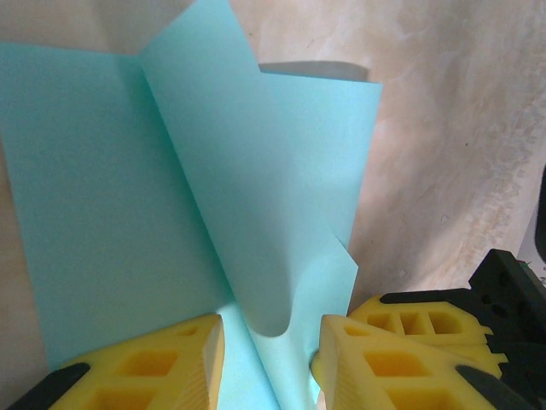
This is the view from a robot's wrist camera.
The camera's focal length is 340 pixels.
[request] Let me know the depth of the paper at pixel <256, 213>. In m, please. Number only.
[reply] 0.074
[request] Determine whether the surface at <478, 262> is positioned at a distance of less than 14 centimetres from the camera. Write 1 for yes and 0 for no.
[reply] 0
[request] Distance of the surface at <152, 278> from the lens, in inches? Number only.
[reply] 2.9
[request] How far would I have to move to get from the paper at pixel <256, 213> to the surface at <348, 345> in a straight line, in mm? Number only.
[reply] 35
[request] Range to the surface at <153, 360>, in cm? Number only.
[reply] 7.3
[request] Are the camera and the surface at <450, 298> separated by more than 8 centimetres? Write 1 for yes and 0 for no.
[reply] 1
